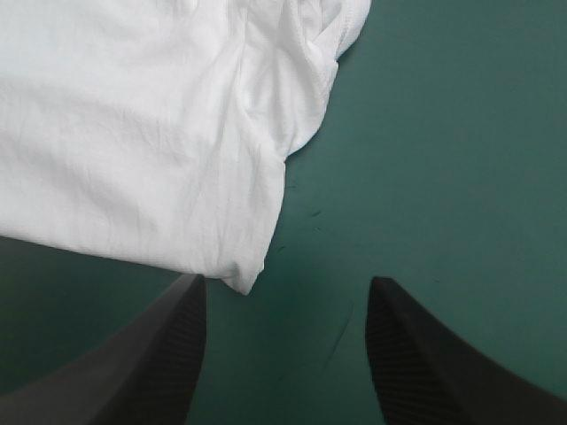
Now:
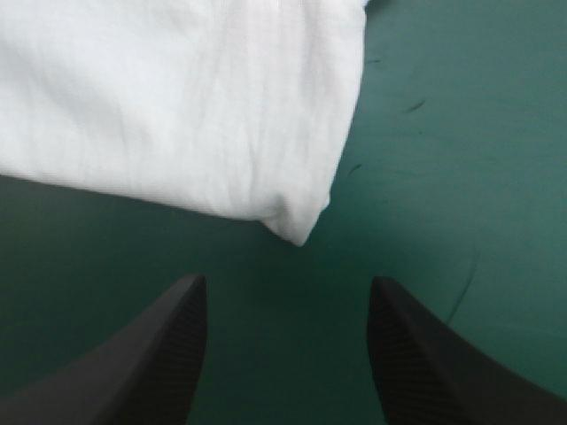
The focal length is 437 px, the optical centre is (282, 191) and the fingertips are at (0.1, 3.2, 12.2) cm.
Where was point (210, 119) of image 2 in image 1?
[194, 216]
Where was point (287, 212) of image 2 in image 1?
[239, 273]
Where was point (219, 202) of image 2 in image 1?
[197, 266]
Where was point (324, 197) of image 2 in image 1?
[261, 265]
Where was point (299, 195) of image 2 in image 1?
[246, 263]
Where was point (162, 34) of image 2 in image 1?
[167, 166]
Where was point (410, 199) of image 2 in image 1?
[312, 268]
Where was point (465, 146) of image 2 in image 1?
[343, 237]
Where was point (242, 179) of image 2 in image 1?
[212, 253]
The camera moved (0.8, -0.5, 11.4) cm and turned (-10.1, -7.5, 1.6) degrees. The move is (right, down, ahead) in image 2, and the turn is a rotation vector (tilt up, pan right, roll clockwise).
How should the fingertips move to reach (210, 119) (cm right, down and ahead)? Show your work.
Match in image 1: (194, 216)
Lens distortion: small
Without the rotation = (194, 216) rotated by (10.1, 7.5, -1.6) degrees = (252, 140)
Disparity in x = 252 - 210 = 42 px
Pixels from centre = 252 - 282 = -30 px
Depth = (focal length × move right - pixels from centre × move ahead) / disparity = (437 × 0.8 - (-30) × 11.4) / 42 = (349.6 - (-342)) / 42 = 691.6 / 42 = 16.5 cm
Right of the camera = (x - centre x) × depth / focal length = (210 - 282) × 16.5 / 437 = -2.7 cm
Down from the camera = (y - centre y) × depth / focal length = (119 - 191) × 16.5 / 437 = -2.7 cm
From the fingertips = (right, down, depth) - fingertips = (-2.7, -2.7, 16.5) - (0.1, 3.2, 12.2) = (-2.8, -5.9, 4.3) cm
Between the fingers? no
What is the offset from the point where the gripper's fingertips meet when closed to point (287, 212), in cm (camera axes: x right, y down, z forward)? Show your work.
Match in image 1: (239, 273)
Lens distortion: small, but there's too little parallax to triangulate reliably
Depth ≈ 15.5 cm
Right of the camera = (x - centre x) × depth / focal length = (287 - 282) × 15.5 / 437 = 0.2 cm
Down from the camera = (y - centre y) × depth / focal length = (212 - 191) × 15.5 / 437 = 0.7 cm
From the fingertips = (right, down, depth) - fingertips = (0.2, 0.7, 15.5) - (0.1, 3.2, 12.2) = (0.1, -2.5, 3.3) cm
Between the fingers? no
